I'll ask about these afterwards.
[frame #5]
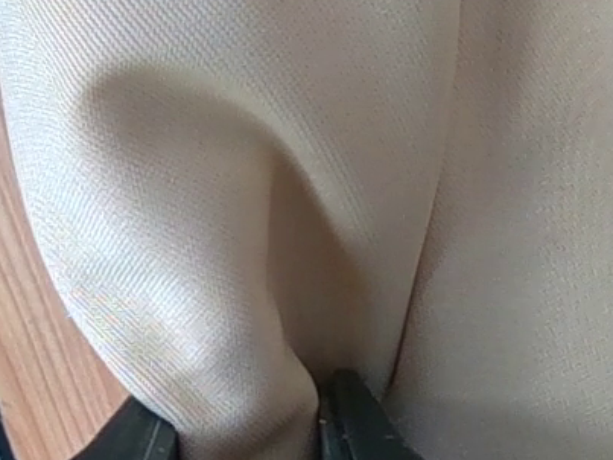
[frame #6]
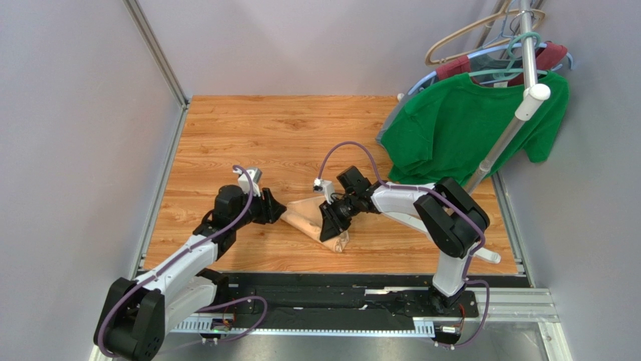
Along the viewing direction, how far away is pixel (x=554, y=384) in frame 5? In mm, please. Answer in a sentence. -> Looking through the camera, pixel (x=554, y=384) in frame 5 is about 133mm away.
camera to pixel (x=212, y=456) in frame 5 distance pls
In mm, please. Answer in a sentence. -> The range from the camera to pixel (x=212, y=456) in frame 5 is 116mm.
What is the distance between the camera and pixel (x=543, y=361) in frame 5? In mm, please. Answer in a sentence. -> Seen from the camera, pixel (x=543, y=361) in frame 5 lies at a depth of 134mm.
